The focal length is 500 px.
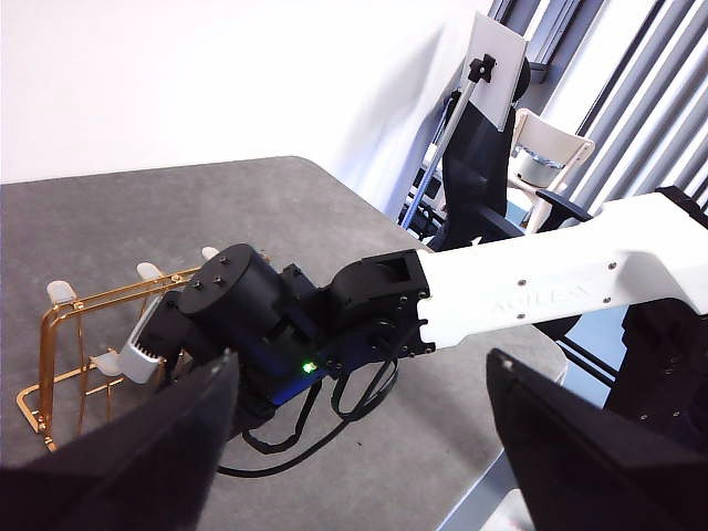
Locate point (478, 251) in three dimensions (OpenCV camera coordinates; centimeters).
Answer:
(8.2, -1.0, 35.6)

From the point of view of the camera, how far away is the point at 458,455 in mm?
663

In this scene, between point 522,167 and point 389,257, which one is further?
point 522,167

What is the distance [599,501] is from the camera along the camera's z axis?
8.3 centimetres

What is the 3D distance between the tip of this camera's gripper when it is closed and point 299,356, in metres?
0.242

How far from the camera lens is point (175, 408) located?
97 millimetres

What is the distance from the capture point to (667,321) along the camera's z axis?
37.9 cm

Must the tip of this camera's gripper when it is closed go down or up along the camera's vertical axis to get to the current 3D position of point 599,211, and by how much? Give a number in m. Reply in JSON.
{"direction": "up", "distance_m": 0.067}

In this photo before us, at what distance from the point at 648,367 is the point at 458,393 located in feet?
1.274

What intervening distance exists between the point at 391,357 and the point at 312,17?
87.5 cm

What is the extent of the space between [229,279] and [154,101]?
66.0 centimetres

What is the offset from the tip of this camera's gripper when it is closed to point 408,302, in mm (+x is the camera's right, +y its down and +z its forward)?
(32, -2, 210)

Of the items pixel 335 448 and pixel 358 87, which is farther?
pixel 358 87

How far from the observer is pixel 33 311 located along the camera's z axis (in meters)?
0.608

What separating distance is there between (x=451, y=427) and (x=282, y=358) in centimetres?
41.0

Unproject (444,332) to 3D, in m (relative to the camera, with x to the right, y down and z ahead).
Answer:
(0.058, 0.047, 0.359)

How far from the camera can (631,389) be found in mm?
418

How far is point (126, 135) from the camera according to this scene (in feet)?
2.880

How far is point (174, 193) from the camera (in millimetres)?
912

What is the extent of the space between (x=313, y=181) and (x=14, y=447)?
79.7 cm

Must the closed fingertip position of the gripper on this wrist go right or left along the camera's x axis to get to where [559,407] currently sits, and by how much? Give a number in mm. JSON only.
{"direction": "right", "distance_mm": 38}

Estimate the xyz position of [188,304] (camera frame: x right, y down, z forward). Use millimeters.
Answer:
(-123, 27, 356)

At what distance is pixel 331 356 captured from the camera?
0.370m

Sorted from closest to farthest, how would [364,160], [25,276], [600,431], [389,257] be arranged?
[600,431]
[389,257]
[25,276]
[364,160]

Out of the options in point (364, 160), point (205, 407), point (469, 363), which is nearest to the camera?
point (205, 407)

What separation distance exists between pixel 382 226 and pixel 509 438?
99.1 cm

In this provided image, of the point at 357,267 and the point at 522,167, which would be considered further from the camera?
the point at 522,167
